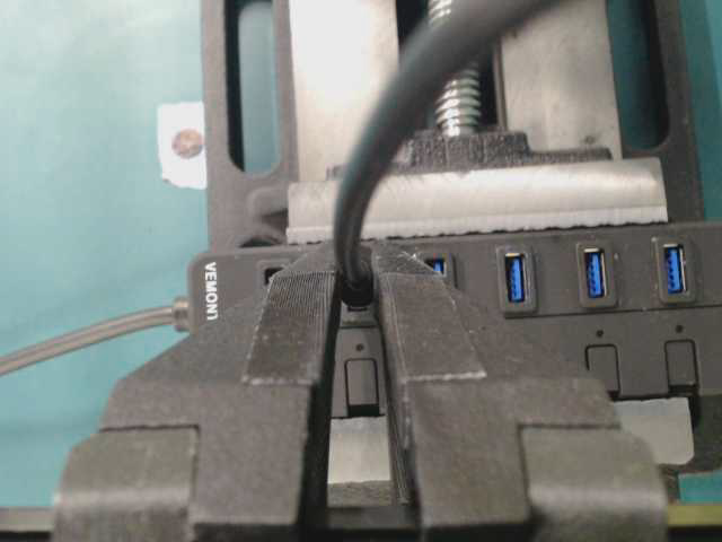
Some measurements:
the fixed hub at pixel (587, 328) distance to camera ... 18.9 centimetres
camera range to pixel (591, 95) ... 22.3 centimetres
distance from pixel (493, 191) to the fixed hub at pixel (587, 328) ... 4.3 centimetres
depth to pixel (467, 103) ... 20.7 centimetres
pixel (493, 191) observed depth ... 19.4 centimetres
